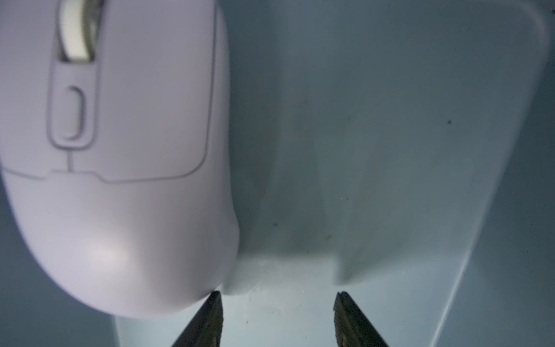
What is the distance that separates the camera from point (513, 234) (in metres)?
0.095

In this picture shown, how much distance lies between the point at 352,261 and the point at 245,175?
65 millimetres

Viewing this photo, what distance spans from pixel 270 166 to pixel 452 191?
8.2 centimetres

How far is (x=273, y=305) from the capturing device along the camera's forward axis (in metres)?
0.112

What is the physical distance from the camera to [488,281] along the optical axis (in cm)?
10.4

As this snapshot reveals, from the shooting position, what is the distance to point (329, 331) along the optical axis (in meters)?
0.120

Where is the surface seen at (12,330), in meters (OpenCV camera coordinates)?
(-0.079, 0.043, 0.064)

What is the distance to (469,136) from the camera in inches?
3.71

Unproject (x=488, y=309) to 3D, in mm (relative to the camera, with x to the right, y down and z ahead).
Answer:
(97, 59, 104)

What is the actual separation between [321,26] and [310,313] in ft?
0.396

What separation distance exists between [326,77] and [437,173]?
0.063 metres

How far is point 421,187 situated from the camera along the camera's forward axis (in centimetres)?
10.0

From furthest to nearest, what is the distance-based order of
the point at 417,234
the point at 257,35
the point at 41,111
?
the point at 417,234 → the point at 257,35 → the point at 41,111

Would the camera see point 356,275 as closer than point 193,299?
No

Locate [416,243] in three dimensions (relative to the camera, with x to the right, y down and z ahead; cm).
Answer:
(6.6, 3.1, 10.8)

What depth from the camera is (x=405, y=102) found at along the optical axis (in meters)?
0.089

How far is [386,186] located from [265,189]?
52 mm

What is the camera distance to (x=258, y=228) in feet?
0.326

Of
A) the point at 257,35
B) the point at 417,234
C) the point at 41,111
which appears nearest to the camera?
the point at 41,111

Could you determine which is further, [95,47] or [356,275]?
[356,275]

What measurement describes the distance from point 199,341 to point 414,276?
10.3 cm

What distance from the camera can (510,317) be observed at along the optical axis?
0.313ft

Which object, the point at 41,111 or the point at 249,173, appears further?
the point at 249,173
